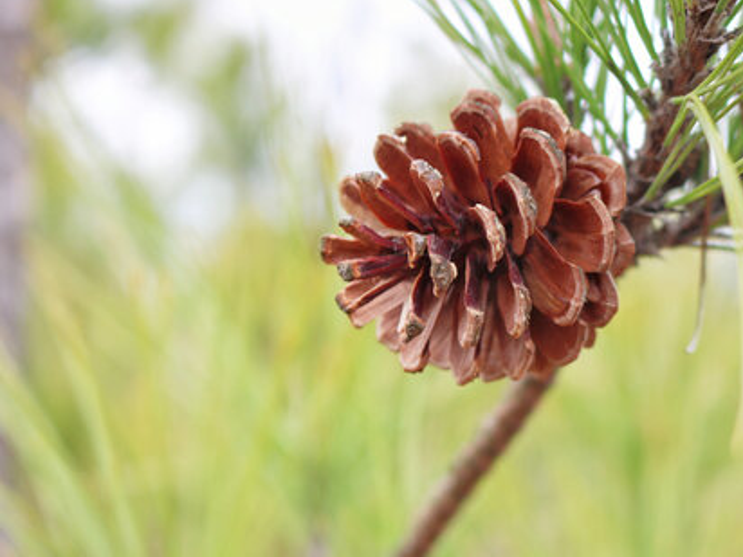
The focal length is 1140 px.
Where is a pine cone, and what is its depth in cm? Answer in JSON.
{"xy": [484, 242], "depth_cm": 24.0}
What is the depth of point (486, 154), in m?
0.237
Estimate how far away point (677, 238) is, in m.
0.262
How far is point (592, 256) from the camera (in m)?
0.227
